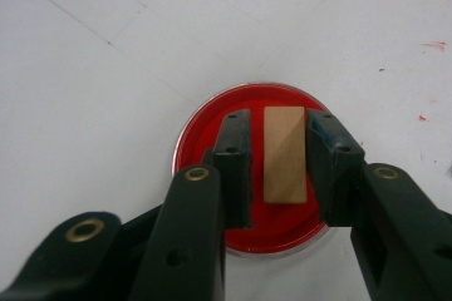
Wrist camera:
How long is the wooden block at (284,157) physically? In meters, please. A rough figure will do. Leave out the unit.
0.04
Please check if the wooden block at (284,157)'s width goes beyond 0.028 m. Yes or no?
no
